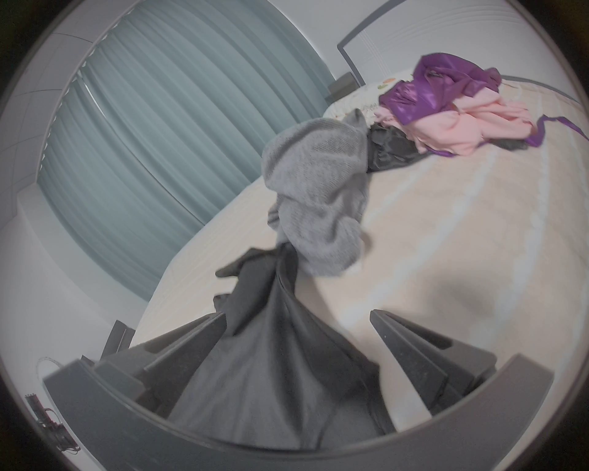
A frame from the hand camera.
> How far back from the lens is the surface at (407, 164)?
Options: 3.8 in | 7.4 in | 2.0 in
7.4 in
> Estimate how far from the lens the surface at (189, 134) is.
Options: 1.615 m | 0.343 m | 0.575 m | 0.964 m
0.964 m
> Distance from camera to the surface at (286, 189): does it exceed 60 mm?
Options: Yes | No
Yes
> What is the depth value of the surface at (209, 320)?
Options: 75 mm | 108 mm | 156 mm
75 mm
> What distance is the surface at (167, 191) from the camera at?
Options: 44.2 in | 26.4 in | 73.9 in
44.2 in
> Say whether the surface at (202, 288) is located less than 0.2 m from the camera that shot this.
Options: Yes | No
No
